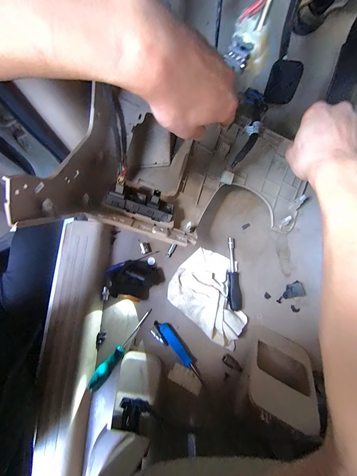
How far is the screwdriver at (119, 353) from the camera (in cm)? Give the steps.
Edges: (151, 309), (88, 389)
Actual span across the line of sight ≈ 21.6 cm
Span in the image = √((151 − 88)² + (389 − 309)²) = 102 px
Focal length ≈ 190 px
Distance = focal length × actual span / span in the image = 190 × 21.6 / 102 = 40.2 cm
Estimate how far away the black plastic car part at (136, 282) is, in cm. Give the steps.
Edges: (107, 279), (164, 279)
Actual span across the line of sight ≈ 12.8 cm
Span in the image = 164 − 107 = 57 px
Distance = focal length × actual span / span in the image = 190 × 12.8 / 57 = 42.7 cm
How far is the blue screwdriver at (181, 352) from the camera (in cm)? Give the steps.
Edges: (160, 323), (203, 382)
Actual span across the line of sight ≈ 15.7 cm
Span in the image = √((203 − 160)² + (382 − 323)²) = 73 px
Distance = focal length × actual span / span in the image = 190 × 15.7 / 73 = 40.9 cm
